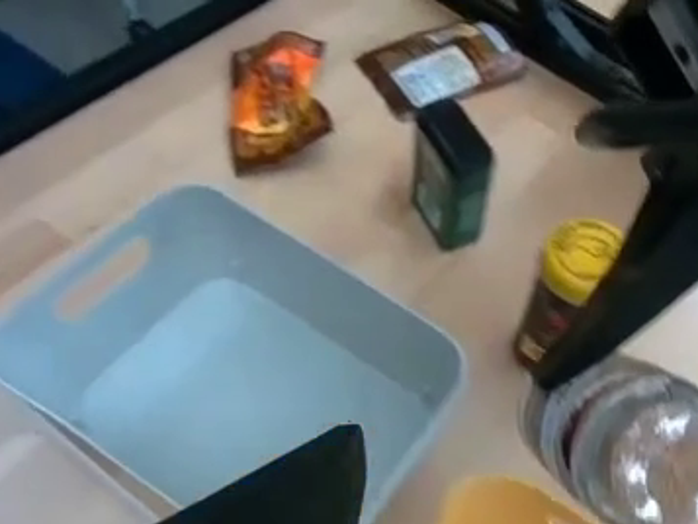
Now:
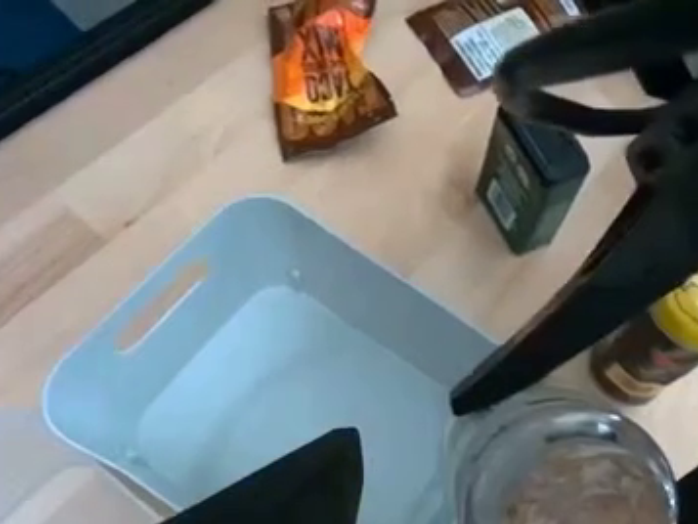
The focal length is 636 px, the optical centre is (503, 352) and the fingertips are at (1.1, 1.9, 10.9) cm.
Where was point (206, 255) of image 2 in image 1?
[147, 236]
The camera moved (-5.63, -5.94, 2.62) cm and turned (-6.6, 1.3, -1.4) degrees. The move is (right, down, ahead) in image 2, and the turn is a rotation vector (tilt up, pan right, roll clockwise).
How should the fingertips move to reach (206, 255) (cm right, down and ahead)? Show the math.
Match in image 1: (147, 236)
Lens distortion: small
Without the rotation = (147, 236) rotated by (6.6, -1.3, 1.4) degrees = (121, 147)
Parallax in y = 147 - 255 = -108 px
Pixels from centre = 147 - 352 = -205 px
Depth = (focal length × move down - pixels from centre × move ahead) / parallax = (636 × (-5.94) - (-205) × 2.62) / (-108) = (-3777.84 - (-537.1)) / (-108) = -3240.74 / (-108) = 30.0 cm
Right of the camera = (x - centre x) × depth / focal length = (206 - 503) × 30.0 / 636 = -14.0 cm
Down from the camera = (y - centre y) × depth / focal length = (255 - 352) × 30.0 / 636 = -4.6 cm
Offset = (right, down, depth) - fingertips = (-14.0, -4.6, 30.0) - (1.1, 1.9, 10.9) = (-15.1, -6.5, 19.1) cm
Between the fingers? no
